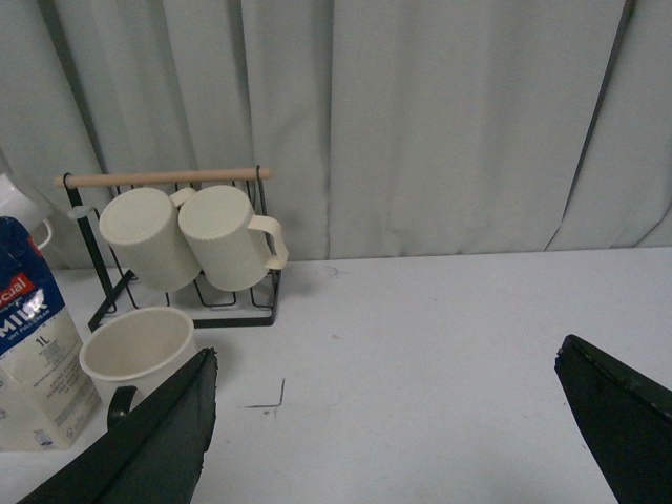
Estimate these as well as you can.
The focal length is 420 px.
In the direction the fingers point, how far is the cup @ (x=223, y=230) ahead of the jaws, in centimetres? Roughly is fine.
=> 29 centimetres
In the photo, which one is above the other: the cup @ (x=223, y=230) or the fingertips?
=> the cup @ (x=223, y=230)
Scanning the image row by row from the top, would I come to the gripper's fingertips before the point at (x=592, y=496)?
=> yes
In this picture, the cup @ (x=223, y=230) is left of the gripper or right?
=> left
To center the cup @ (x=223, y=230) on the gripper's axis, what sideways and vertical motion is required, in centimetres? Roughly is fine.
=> left: 12 centimetres, then down: 11 centimetres
